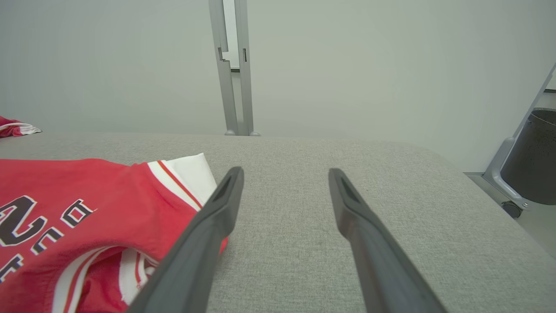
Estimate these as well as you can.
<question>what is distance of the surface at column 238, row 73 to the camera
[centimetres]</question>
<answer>66.5 centimetres.</answer>
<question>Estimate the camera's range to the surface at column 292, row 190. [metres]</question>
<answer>0.288 metres.</answer>
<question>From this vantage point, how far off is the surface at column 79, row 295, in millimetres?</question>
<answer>148 millimetres.</answer>
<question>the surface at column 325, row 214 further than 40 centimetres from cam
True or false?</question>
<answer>False.</answer>
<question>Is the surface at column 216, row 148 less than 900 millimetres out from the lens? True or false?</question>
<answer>True.</answer>
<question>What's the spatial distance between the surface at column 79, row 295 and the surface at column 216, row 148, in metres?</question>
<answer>0.268 metres.</answer>
